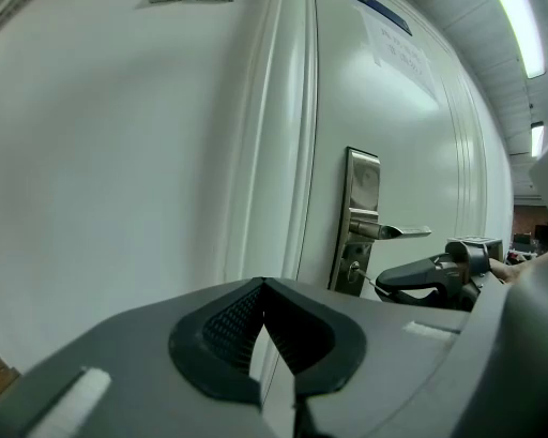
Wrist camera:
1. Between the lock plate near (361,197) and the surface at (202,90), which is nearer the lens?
It's the surface at (202,90).
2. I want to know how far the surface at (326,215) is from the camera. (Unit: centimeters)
24.1cm.
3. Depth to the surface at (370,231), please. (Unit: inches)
I'd say 9.0in.
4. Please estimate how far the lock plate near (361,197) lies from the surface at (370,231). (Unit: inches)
Somewhere around 2.2in.
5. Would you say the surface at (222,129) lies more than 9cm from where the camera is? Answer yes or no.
yes
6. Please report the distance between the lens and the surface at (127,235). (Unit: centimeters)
Somewhere near 16.8cm.
